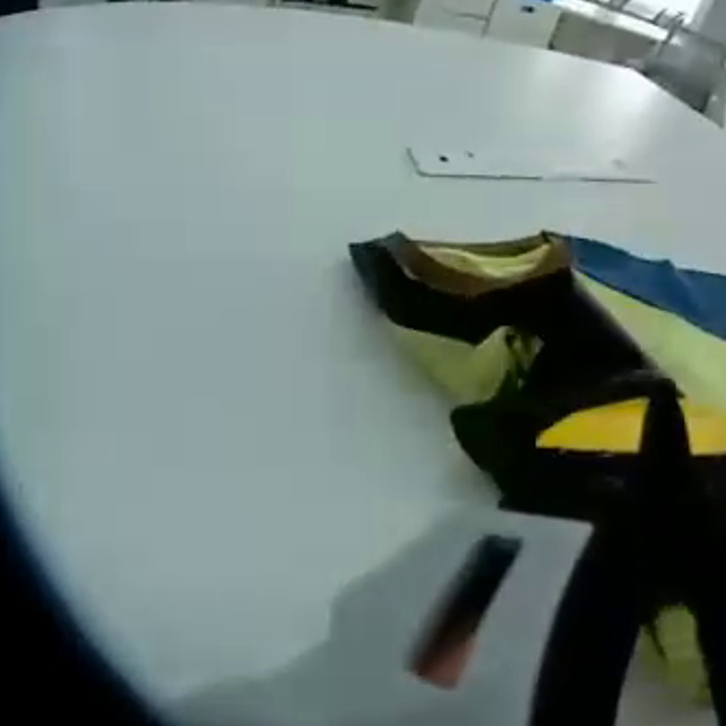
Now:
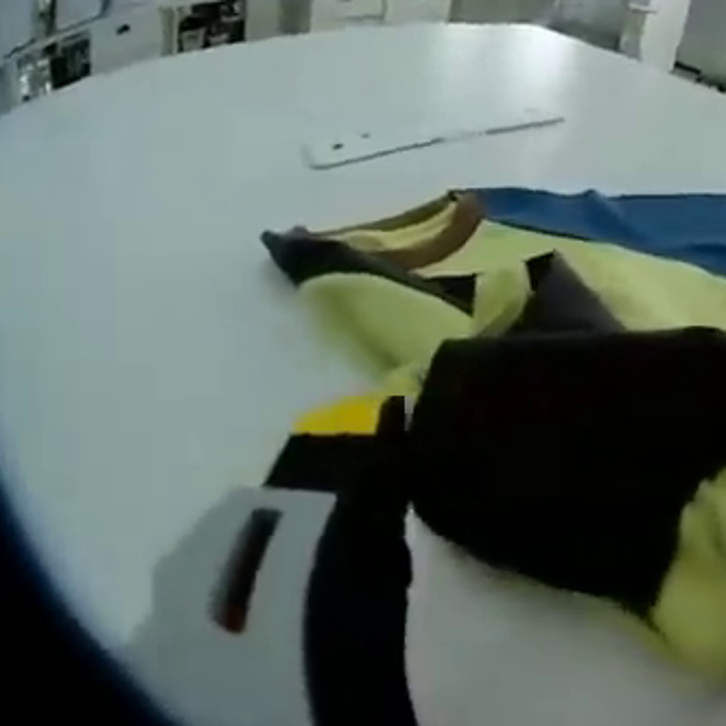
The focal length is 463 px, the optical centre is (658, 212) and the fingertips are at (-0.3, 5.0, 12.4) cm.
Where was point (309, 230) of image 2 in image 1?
[406, 237]
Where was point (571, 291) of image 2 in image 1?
[637, 353]
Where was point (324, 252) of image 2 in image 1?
[413, 266]
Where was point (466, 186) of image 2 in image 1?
[558, 231]
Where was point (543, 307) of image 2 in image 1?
[609, 362]
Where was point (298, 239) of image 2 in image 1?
[393, 247]
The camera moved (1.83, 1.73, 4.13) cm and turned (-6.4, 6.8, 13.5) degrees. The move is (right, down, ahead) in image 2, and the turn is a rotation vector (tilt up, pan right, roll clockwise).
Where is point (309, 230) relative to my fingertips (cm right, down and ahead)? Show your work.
Match in image 1: (406, 237)
Lens distortion: too large to triangulate
Depth by eye ≈ 21.7 cm
Right of the camera ≈ -20.8 cm
Down from the camera ≈ 1.1 cm
Offset = (right, down, depth) - fingertips = (-20.8, 1.1, 21.7) - (-0.3, 5.0, 12.4) = (-20.5, -3.9, 9.3) cm
If I closed now, would that point be between the fingertips? no
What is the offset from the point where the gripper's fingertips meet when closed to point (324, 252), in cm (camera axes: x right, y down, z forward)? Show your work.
Match in image 1: (413, 266)
Lens distortion: too large to triangulate
Depth by eye ≈ 19.2 cm
Right of the camera ≈ -17.2 cm
Down from the camera ≈ 2.1 cm
Offset = (right, down, depth) - fingertips = (-17.2, 2.1, 19.2) - (-0.3, 5.0, 12.4) = (-16.9, -2.9, 6.8) cm
If I closed now, would that point be between the fingertips? no
